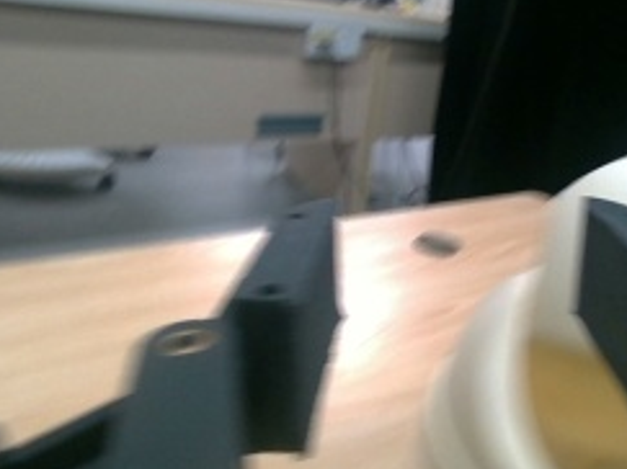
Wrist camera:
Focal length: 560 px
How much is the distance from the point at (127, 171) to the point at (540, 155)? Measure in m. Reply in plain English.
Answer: The actual distance between the point at (127, 171) and the point at (540, 155) is close to 1.462 meters.
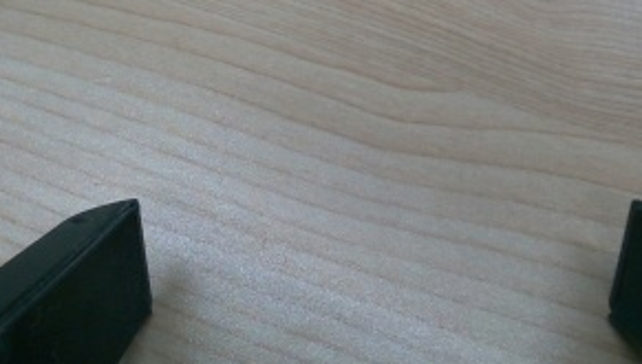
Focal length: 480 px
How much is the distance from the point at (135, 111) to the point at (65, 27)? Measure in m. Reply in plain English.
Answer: The actual distance between the point at (135, 111) and the point at (65, 27) is close to 0.037 meters.
